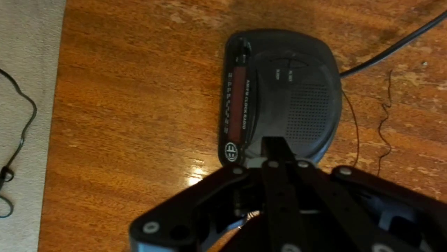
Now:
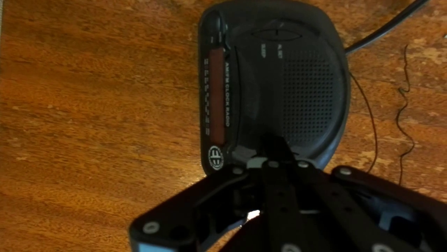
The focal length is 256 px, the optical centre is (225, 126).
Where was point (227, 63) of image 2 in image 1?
[248, 80]
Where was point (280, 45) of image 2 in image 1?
[291, 71]
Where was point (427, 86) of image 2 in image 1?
[406, 102]
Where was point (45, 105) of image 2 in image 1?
[95, 104]
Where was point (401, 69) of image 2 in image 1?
[386, 88]
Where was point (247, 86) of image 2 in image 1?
[263, 101]
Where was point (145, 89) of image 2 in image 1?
[177, 94]
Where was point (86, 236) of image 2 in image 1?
[122, 210]
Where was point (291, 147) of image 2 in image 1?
[291, 148]
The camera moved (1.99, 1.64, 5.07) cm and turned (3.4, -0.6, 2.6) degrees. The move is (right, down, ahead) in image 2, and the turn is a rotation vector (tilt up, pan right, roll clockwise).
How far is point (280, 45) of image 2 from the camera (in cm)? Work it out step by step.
Same point in image 1: (291, 71)
Lens distortion: small
Corrected for the turn = (291, 71) rotated by (-3.4, 0.6, -2.6) degrees = (291, 84)
Shift in y = 84 − 45 = 39 px
Pixels from centre = 84 − 126 = -42 px
Depth = (focal length × move down − pixels from centre × move ahead) / shift = (256 × 1.64 − (-42) × 5.07) / 39 = (419.84 − (-212.94)) / 39 = 632.78 / 39 = 16.2 cm
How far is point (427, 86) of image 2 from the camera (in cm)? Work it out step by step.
Same point in image 1: (406, 102)
Lens distortion: small
Corrected for the turn = (406, 102) rotated by (-3.4, 0.6, -2.6) degrees = (408, 109)
Shift in y = 109 − 86 = 23 px
Pixels from centre = 109 − 126 = -17 px
Depth = (focal length × move down − pixels from centre × move ahead) / shift = (256 × 1.64 − (-17) × 5.07) / 23 = (419.84 − (-86.19)) / 23 = 506.03 / 23 = 22.0 cm
